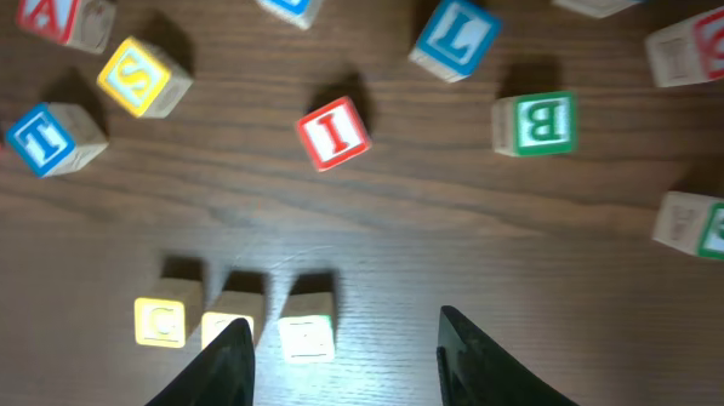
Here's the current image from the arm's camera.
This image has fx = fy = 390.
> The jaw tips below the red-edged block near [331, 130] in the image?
yes
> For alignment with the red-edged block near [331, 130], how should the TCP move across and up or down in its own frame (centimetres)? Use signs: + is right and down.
(-0.2, -2.0)
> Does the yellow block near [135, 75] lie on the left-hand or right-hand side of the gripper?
left
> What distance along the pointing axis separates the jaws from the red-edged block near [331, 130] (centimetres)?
12.9
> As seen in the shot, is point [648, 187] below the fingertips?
no
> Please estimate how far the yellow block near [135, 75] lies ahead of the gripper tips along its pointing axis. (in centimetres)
14.0
